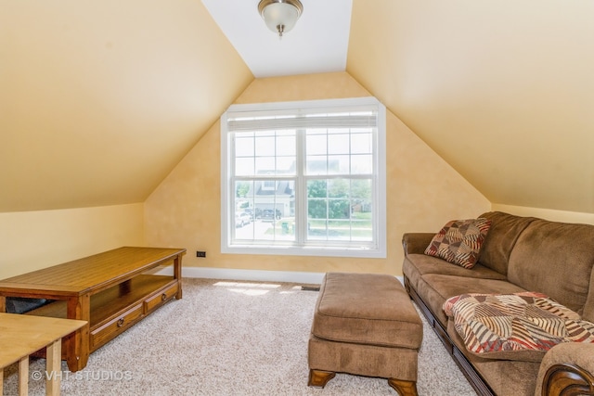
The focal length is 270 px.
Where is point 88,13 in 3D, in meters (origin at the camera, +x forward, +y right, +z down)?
(1.44, -1.11, -0.98)

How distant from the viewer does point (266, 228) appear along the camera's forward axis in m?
3.59

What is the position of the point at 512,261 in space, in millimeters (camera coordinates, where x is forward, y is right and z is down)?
(2029, 1610, 471)

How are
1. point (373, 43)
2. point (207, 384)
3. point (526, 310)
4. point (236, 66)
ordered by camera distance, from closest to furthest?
point (526, 310) → point (207, 384) → point (373, 43) → point (236, 66)

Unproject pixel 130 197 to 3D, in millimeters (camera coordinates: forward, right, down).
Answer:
(3377, -2068, -12)

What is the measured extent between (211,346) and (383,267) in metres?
2.12

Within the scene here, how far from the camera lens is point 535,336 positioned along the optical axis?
1.11 m

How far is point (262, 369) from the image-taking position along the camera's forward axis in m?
1.75

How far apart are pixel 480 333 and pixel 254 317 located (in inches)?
71.7

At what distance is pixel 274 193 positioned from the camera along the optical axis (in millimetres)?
3553

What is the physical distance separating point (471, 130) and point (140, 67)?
2.55m

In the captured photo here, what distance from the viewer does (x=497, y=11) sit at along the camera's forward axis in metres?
1.21

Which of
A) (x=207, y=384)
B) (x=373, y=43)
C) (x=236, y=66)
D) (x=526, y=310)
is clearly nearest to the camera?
(x=526, y=310)

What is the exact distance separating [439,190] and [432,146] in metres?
0.51

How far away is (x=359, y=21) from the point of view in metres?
2.19

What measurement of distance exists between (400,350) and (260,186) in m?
2.55

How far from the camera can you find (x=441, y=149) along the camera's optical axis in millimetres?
2941

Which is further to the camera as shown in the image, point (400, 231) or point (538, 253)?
point (400, 231)

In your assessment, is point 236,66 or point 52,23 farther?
point 236,66

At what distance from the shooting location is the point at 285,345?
2025 millimetres

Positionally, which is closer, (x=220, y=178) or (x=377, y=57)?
(x=377, y=57)

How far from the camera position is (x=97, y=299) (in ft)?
7.56

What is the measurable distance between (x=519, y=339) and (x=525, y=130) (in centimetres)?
126
